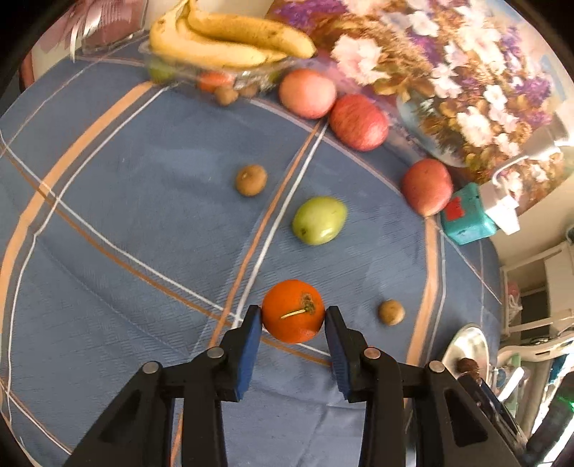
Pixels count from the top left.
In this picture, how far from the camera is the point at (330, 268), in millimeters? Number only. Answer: 194
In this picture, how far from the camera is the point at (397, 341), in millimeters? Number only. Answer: 201
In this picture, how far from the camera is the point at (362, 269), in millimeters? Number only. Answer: 206
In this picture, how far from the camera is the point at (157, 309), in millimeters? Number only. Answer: 132
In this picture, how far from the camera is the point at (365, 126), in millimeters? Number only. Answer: 221
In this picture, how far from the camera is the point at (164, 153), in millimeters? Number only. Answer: 163
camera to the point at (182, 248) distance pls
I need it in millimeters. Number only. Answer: 150
